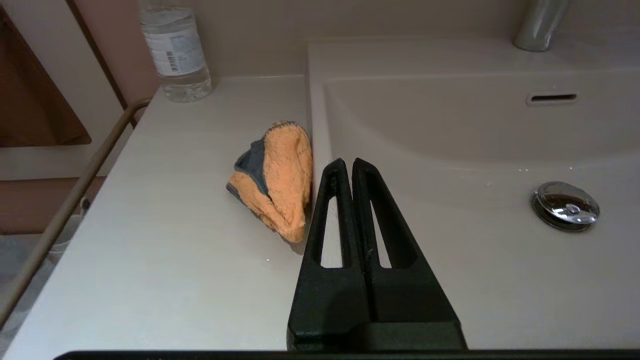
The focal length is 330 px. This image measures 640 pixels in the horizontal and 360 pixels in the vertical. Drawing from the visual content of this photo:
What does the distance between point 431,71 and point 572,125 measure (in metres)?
0.205

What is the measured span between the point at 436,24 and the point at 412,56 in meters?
0.083

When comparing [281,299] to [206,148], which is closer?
[281,299]

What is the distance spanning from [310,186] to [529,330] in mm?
222

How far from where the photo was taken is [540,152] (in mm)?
423

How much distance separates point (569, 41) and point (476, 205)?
284 mm

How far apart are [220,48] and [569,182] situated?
19.75 inches

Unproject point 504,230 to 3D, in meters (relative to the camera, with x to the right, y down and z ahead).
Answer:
(0.195, 0.049, 0.343)

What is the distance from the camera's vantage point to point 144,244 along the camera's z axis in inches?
11.74

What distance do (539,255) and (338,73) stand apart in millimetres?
294

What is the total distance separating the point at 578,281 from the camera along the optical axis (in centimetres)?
30.3

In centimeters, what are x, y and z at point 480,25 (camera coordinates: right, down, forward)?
(22.8, -22.7, 46.2)

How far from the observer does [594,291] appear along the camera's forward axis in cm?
29.7

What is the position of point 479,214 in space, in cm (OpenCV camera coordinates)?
(17.5, 3.3, 35.8)

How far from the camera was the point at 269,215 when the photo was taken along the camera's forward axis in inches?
10.18

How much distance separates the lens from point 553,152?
423 mm

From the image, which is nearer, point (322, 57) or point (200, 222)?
point (200, 222)

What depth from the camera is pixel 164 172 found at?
14.37 inches

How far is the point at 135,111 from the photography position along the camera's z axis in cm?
49.5

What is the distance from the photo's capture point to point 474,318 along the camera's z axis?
278mm

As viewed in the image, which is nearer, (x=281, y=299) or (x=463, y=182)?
(x=281, y=299)
